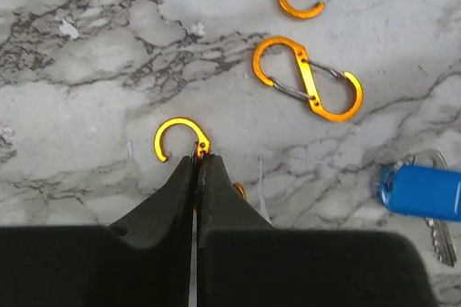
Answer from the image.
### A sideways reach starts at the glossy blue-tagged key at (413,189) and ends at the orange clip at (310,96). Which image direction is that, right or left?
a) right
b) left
b

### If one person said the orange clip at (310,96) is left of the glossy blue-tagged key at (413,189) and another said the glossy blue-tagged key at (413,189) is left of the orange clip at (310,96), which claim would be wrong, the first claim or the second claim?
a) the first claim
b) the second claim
b

